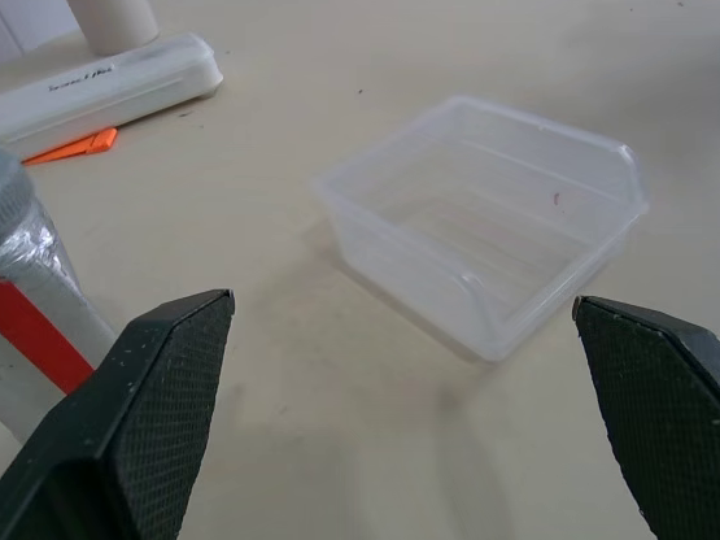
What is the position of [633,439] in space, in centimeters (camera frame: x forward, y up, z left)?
(7.9, -2.7, -4.3)

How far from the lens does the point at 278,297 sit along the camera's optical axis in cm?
23.0

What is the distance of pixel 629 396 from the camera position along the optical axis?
0.08m

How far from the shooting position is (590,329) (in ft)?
0.32

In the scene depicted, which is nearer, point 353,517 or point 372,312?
point 353,517

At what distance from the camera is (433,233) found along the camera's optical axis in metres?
0.24

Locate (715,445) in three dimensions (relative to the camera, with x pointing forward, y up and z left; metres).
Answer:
(0.062, -0.022, -0.044)

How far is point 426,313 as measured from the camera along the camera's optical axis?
0.678 ft

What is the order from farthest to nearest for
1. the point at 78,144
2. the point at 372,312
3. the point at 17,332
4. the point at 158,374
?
the point at 78,144 > the point at 372,312 > the point at 17,332 > the point at 158,374

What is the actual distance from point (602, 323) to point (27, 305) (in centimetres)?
14.6

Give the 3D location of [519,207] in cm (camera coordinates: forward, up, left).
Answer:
(24.6, 3.0, -7.7)

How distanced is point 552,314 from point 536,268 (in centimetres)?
2.5

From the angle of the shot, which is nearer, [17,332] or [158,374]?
[158,374]

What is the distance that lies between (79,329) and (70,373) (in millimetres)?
14

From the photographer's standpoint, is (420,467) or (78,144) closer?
(420,467)

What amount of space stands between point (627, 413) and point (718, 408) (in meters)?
0.02

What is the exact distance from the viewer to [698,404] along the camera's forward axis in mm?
65

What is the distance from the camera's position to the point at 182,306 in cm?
8.7

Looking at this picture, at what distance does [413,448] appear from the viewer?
0.17 m

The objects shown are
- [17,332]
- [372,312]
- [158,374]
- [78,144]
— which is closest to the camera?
[158,374]

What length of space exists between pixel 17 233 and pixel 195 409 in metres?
0.10

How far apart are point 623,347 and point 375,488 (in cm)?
10.2

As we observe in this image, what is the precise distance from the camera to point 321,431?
0.585 feet
